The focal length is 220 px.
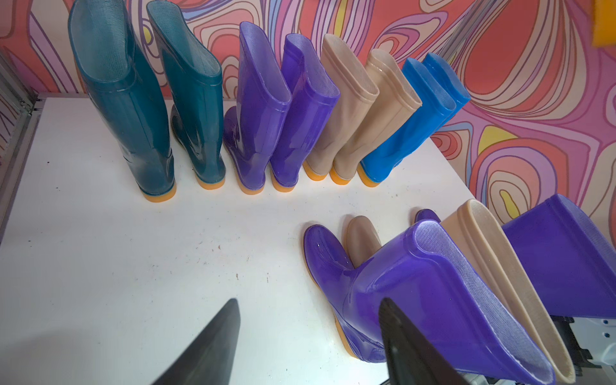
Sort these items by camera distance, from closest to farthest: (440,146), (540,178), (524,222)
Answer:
(524,222)
(540,178)
(440,146)

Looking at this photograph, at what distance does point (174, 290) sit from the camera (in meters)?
0.361

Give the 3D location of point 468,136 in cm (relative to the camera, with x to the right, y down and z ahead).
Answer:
(57.4, -17.9, 77.5)

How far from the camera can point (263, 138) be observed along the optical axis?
13.25 inches

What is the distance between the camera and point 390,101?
40.0 cm

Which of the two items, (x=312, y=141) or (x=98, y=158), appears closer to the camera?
(x=312, y=141)

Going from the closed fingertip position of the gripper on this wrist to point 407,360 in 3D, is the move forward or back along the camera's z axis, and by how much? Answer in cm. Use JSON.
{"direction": "back", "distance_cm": 2.4}

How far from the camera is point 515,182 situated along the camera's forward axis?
26.14 inches

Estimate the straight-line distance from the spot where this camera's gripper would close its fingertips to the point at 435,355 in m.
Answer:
0.049

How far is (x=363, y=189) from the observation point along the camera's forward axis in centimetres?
60.2

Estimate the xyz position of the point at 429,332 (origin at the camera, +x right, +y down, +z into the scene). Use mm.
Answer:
(131, 146, 234)

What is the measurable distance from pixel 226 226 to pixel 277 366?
24.9 cm

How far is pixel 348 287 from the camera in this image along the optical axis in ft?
1.131

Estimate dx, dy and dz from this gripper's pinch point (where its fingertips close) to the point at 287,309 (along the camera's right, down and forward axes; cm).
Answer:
(-3.9, 15.6, 29.9)

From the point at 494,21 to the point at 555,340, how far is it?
2.757 feet

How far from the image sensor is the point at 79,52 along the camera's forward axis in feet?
0.685

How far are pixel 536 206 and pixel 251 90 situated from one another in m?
0.489

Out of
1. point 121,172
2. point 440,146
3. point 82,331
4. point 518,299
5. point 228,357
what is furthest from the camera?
point 440,146

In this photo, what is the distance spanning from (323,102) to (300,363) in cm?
39.4

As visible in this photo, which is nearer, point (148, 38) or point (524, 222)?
point (524, 222)

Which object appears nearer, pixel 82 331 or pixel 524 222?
pixel 82 331

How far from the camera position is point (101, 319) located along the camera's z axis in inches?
12.49

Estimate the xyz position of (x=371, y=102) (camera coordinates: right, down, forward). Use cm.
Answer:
(10.4, -13.5, 36.0)

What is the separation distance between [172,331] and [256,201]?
0.840ft

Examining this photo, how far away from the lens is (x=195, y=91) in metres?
0.274

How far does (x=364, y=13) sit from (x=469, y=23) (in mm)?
393

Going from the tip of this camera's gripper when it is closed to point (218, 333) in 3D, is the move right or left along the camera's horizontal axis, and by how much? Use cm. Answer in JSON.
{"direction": "left", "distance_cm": 3.1}
